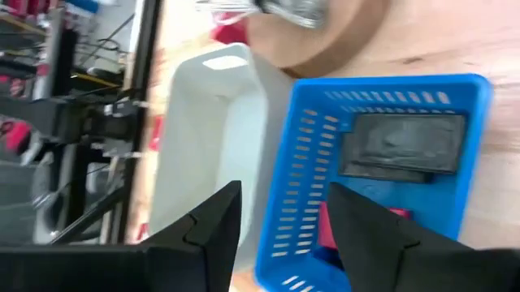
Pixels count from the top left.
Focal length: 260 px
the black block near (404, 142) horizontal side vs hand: right
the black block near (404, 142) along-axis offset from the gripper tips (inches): 2.2
